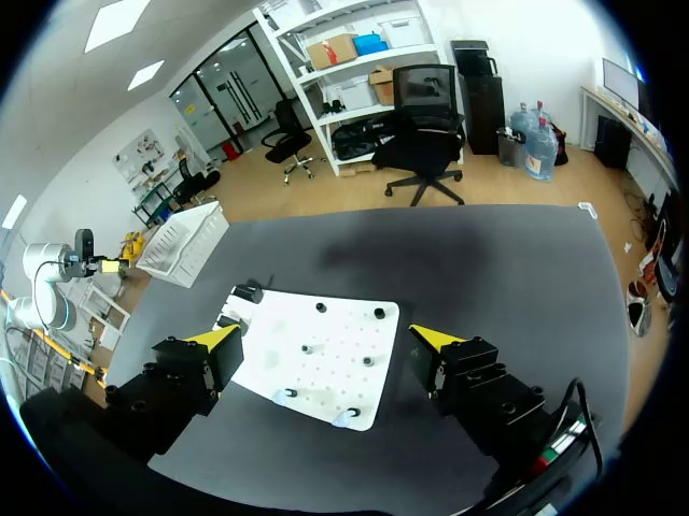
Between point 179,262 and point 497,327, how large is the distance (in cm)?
60.0

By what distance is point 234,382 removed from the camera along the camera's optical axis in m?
0.271

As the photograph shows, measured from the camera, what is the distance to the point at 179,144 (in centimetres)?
365.6

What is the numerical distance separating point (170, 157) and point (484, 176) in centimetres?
514.0

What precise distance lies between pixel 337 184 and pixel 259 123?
286.7 cm

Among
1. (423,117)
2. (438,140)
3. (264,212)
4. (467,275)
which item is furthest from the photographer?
(264,212)

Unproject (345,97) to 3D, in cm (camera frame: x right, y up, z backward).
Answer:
(10.2, 117.8, -146.7)

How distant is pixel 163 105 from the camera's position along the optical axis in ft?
10.069

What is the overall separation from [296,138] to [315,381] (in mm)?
2360

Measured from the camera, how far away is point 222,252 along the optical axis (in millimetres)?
520

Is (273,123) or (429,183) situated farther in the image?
(273,123)

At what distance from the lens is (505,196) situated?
46.95 inches

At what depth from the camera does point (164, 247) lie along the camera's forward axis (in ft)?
2.161

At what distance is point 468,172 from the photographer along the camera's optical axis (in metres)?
1.473

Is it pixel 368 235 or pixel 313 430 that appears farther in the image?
pixel 368 235

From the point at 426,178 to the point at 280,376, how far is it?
4.808 ft

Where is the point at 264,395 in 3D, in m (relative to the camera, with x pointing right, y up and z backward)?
(-0.087, -0.188, -0.243)

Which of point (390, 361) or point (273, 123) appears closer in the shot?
point (390, 361)

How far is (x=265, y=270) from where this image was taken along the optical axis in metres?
0.411

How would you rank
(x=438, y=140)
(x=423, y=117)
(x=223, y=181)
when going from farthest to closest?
(x=223, y=181), (x=423, y=117), (x=438, y=140)

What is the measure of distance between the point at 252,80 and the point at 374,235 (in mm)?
4173

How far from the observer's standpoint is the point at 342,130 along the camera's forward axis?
1.840 m

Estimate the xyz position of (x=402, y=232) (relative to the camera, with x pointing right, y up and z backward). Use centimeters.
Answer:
(11.0, 2.8, -34.7)
